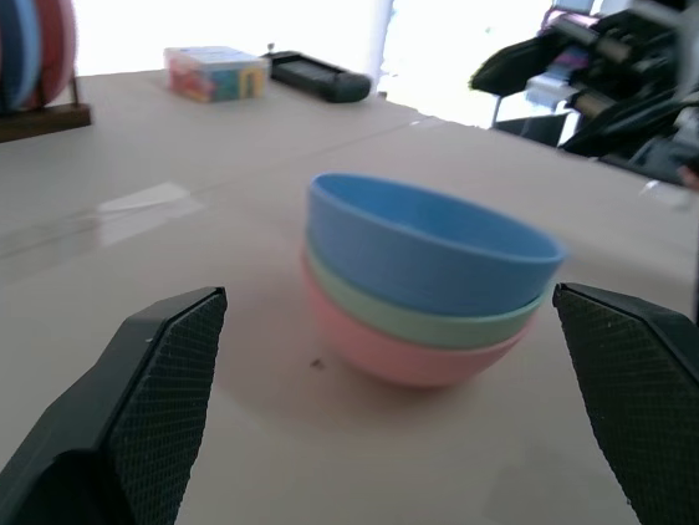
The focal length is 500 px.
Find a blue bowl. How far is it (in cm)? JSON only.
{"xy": [430, 251], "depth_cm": 20.0}
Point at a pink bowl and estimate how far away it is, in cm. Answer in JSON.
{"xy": [401, 362], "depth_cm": 22.9}
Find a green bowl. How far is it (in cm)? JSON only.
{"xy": [422, 329], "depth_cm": 21.5}
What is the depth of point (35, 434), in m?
0.058
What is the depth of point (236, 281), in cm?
32.6
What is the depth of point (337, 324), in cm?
23.5
